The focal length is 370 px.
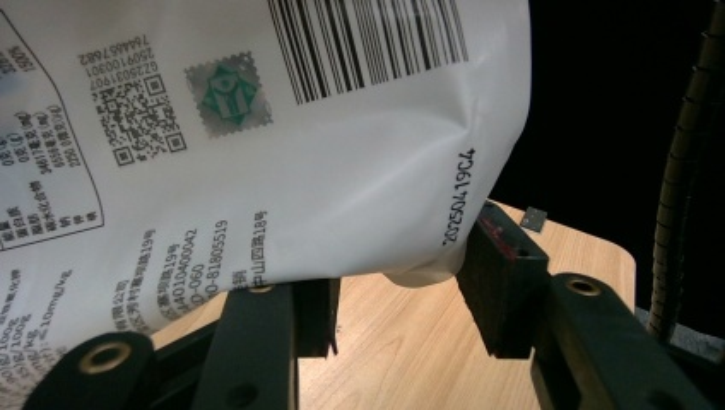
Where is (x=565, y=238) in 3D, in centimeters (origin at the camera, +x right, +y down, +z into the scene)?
(19.4, 3.2, 35.5)

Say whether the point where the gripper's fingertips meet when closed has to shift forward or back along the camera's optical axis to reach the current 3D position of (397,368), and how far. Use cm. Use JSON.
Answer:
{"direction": "forward", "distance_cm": 11.0}

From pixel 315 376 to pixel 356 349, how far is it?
3.1 cm

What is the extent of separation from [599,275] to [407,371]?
0.200m

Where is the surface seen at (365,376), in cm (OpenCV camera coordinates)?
(0.1, 10.0, 21.7)

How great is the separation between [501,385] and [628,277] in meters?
0.179

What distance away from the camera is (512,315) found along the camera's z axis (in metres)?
0.073

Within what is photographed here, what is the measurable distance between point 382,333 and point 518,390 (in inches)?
3.44

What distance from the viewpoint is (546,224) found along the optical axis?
1.224 ft

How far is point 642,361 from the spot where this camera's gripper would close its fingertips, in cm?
7.0

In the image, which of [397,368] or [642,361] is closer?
[642,361]

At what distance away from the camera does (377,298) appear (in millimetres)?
271

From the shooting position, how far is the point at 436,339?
0.244 meters

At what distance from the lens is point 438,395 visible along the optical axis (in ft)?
0.692

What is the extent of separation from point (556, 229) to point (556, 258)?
51mm

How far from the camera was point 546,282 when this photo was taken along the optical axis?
0.071 m

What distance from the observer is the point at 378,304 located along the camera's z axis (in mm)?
266

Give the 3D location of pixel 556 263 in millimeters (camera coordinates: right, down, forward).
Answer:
(168, 51, 321)

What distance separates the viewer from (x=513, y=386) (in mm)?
219

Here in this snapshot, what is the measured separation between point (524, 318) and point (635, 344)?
0.068 ft

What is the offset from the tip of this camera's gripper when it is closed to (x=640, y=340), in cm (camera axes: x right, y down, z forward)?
(3.2, 1.3, -5.8)

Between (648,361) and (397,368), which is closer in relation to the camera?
(648,361)

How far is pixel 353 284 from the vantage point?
0.926 ft
